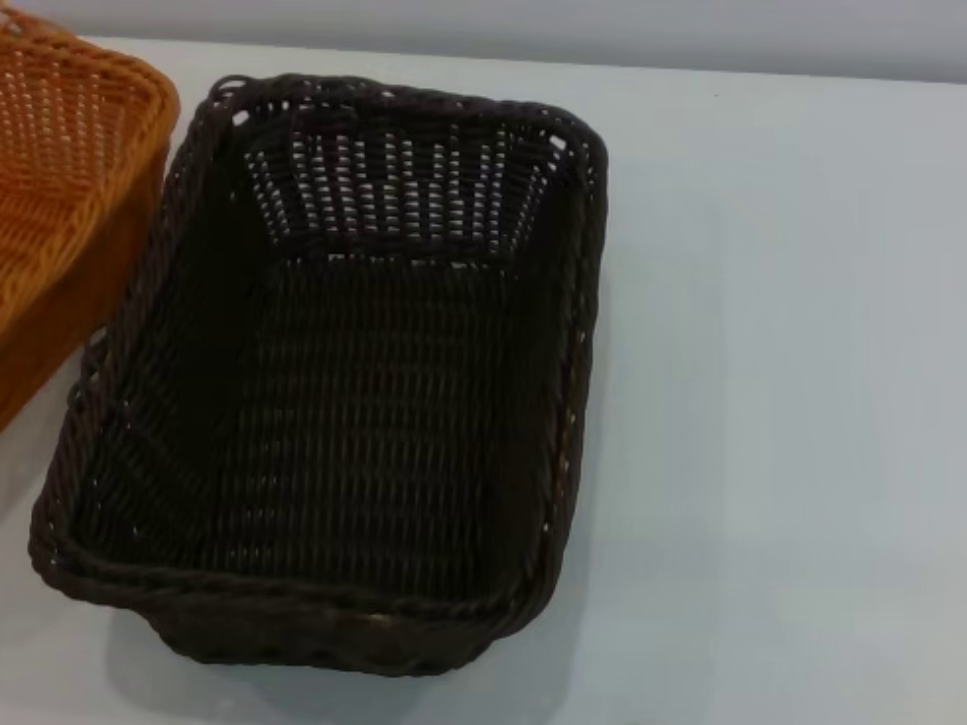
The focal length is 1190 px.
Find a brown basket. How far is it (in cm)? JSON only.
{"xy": [318, 458], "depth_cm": 56.4}
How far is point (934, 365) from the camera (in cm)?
61.0
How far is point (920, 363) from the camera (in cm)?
61.1
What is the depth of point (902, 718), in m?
0.503
